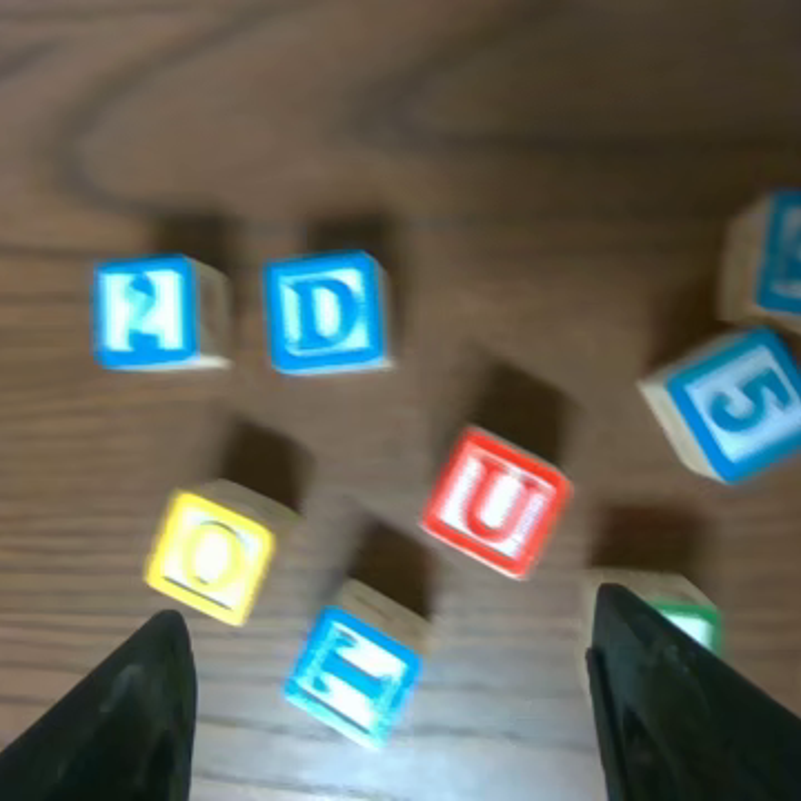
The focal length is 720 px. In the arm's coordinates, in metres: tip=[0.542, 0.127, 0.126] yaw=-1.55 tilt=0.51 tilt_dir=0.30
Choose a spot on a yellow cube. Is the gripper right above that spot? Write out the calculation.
Yellow cube: at (223, 523)
Going straight down, the gripper lands at: (437, 535)
Offset right in the picture ≈ -0.057 m
Offset up in the picture ≈ 0.005 m
Picture right, in the arm's axes = (cos(yaw), sin(yaw)) = (cos(-1.55), sin(-1.55)) = (0.021, -1.000)
Picture up, in the arm's axes = (-sin(yaw), cos(yaw)) = (1.000, 0.021)
Move = offset right × picture right + offset up × picture up = -0.057 × (0.021, -1.000) + 0.005 × (1.000, 0.021) = (0.004, 0.057) m
Target = tip + move = (0.542, 0.127) + (0.004, 0.057) = (0.546, 0.184) m
Length of the move = √(0.004² + 0.057²) = 0.057 m
Lined up (within 0.02 m)? 0.057 ≥ 0.02, so no
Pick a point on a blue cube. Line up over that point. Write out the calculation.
Blue cube: at (159, 292)
Going straight down, the gripper lands at: (437, 535)
Offset right in the picture ≈ -0.076 m
Offset up in the picture ≈ 0.071 m
Picture right, in the arm's axes = (cos(yaw), sin(yaw)) = (cos(-1.55), sin(-1.55)) = (0.021, -1.000)
Picture up, in the arm's axes = (-sin(yaw), cos(yaw)) = (1.000, 0.021)
Move = offset right × picture right + offset up × picture up = -0.076 × (0.021, -1.000) + 0.071 × (1.000, 0.021) = (0.069, 0.077) m
Target = tip + move = (0.542, 0.127) + (0.069, 0.077) = (0.611, 0.204) m
Length of the move = √(0.069² + 0.077²) = 0.103 m
Lined up to begin with (within 0.02 m)? 0.103 ≥ 0.02, so no
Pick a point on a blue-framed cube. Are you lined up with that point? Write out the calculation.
Blue-framed cube: at (325, 290)
Going straight down, the gripper lands at: (437, 535)
Offset right in the picture ≈ -0.028 m
Offset up in the picture ≈ 0.070 m
Picture right, in the arm's axes = (cos(yaw), sin(yaw)) = (cos(-1.55), sin(-1.55)) = (0.021, -1.000)
Picture up, in the arm's axes = (-sin(yaw), cos(yaw)) = (1.000, 0.021)
Move = offset right × picture right + offset up × picture up = -0.028 × (0.021, -1.000) + 0.070 × (1.000, 0.021) = (0.069, 0.029) m
Target = tip + move = (0.542, 0.127) + (0.069, 0.029) = (0.611, 0.156) m
Length of the move = √(0.069² + 0.029²) = 0.075 m
Lined up (within 0.02 m)? 0.075 ≥ 0.02, so no
